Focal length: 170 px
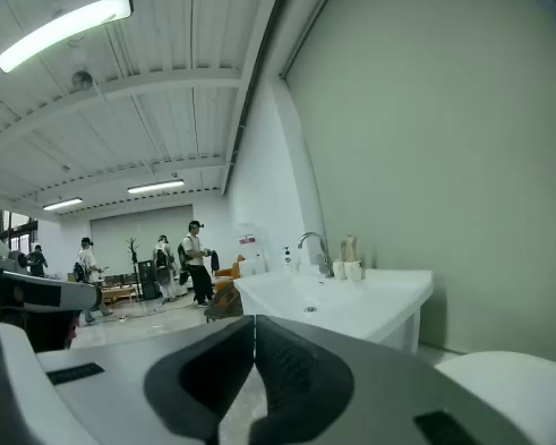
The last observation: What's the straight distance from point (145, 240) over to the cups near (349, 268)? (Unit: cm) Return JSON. {"answer_cm": 455.4}
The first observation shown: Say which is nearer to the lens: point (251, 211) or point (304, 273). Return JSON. {"answer": "point (304, 273)"}
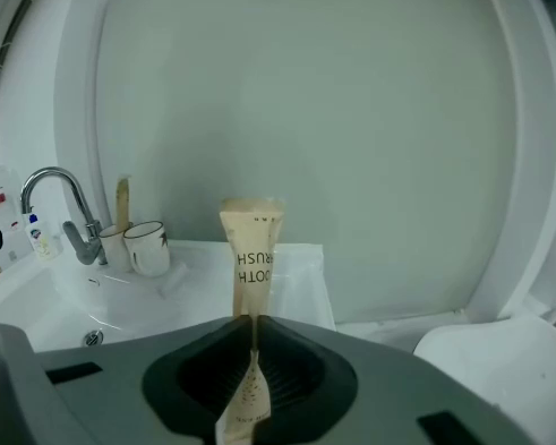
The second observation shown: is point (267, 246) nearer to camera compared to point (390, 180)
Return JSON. {"answer": true}
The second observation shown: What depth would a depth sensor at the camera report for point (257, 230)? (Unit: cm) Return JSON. {"answer_cm": 11.7}
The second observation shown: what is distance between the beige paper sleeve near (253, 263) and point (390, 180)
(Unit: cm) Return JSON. {"answer_cm": 42.9}
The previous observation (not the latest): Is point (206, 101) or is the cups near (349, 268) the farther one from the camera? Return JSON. {"answer": "point (206, 101)"}
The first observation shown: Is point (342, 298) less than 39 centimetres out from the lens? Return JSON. {"answer": false}
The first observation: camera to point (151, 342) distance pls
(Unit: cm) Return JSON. {"answer_cm": 5.6}
